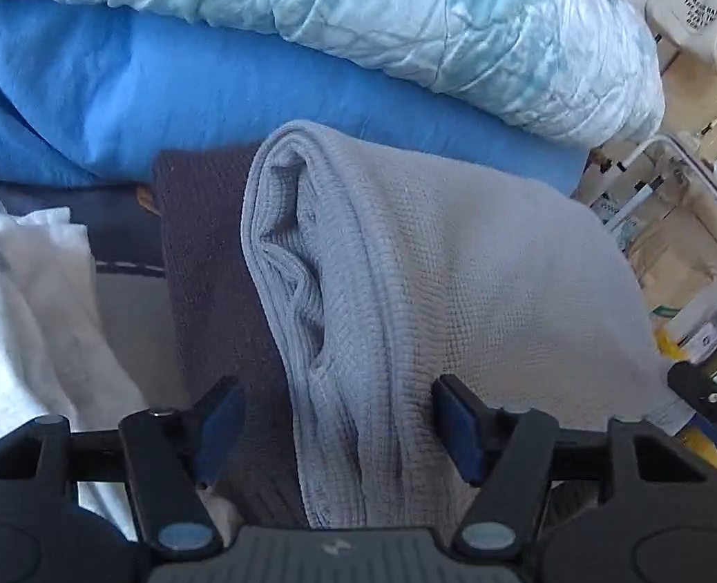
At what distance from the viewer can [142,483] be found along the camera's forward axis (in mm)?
71

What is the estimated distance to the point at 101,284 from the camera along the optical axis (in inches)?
10.81

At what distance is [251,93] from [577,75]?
24.2cm

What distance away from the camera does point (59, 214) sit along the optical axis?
24.4cm

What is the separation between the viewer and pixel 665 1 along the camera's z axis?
129.9 centimetres

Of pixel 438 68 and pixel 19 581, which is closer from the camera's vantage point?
pixel 19 581

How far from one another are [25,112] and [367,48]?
0.207 meters

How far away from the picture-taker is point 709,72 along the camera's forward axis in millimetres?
1492

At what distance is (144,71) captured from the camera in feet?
0.855

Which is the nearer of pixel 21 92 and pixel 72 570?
pixel 72 570

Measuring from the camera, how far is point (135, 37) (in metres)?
0.253

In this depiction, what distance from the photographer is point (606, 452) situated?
0.080 metres

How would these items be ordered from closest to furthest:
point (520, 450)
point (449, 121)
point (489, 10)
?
point (520, 450), point (489, 10), point (449, 121)

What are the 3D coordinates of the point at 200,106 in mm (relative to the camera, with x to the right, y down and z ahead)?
(-94, -110, 284)

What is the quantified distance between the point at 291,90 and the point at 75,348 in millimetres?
198

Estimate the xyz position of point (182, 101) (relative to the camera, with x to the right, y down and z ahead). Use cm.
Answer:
(-10.4, -11.3, 27.8)

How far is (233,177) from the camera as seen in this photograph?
23.2cm

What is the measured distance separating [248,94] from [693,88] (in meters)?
1.963

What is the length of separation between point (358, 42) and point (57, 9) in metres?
0.174

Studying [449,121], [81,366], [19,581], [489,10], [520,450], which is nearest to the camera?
[19,581]

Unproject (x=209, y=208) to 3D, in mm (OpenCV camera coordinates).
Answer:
(-67, -37, 226)

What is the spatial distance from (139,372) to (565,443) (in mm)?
217
